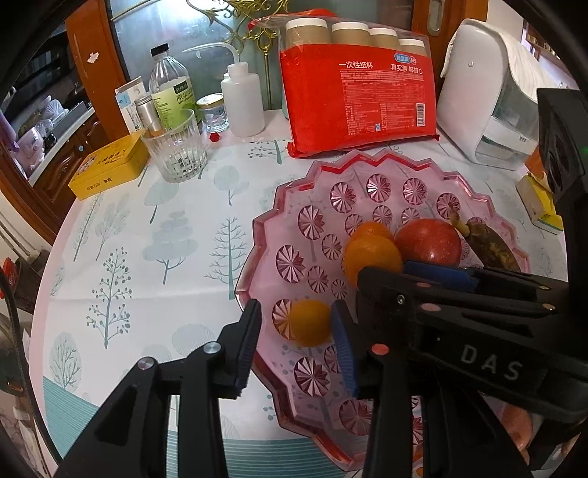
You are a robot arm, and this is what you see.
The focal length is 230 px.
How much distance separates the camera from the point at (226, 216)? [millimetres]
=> 256
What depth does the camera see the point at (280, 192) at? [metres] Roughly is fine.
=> 0.18
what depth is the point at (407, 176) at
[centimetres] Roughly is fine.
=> 21
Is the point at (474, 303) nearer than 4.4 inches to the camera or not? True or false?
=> True
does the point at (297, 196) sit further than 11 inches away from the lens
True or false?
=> False
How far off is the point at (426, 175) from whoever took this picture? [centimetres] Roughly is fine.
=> 20
